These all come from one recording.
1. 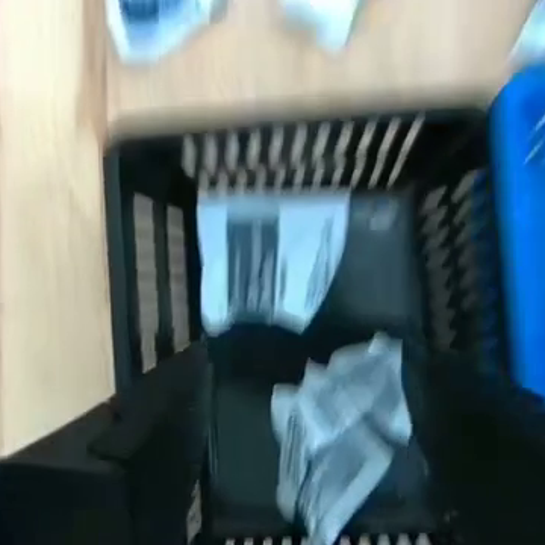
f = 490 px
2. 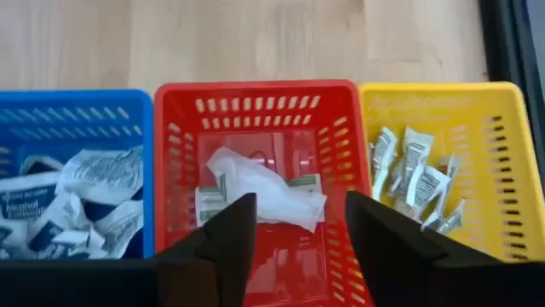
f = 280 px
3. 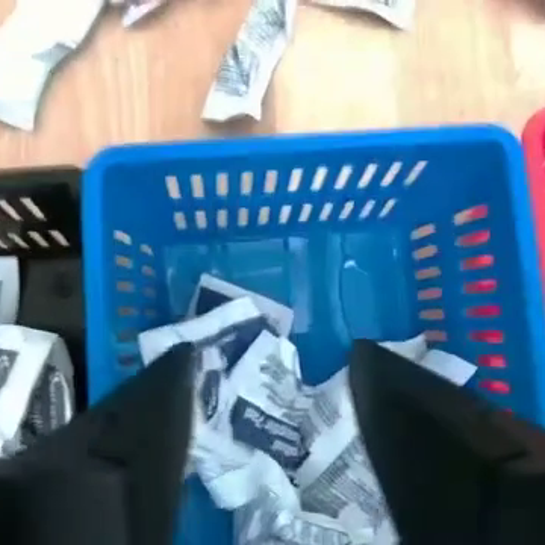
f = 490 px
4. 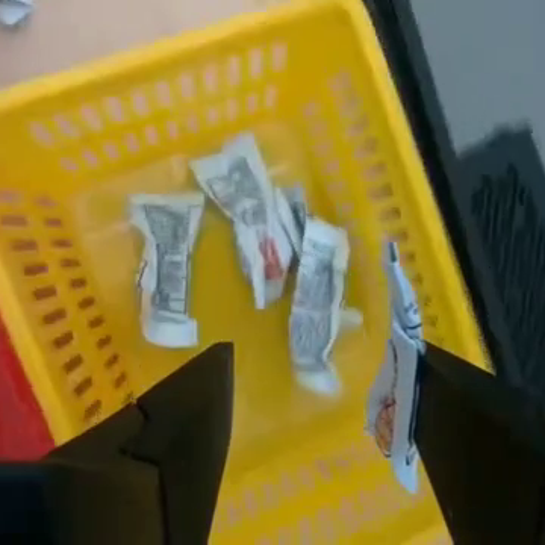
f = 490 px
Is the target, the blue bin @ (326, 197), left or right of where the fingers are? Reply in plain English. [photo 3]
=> With respect to the fingers, the blue bin @ (326, 197) is located on the right.
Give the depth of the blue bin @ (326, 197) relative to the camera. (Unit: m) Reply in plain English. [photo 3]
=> Judging by eye, the blue bin @ (326, 197) is 0.152 m from the camera.
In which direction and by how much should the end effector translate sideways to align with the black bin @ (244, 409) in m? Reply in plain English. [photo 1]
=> The left-right offset of the black bin @ (244, 409) with respect to the end effector is 0.016 m to the left.
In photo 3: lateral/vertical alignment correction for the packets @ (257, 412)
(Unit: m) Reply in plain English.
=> The sideways and vertical offset from the gripper's axis to the packets @ (257, 412) is 0.000 m to the left and 0.035 m down.
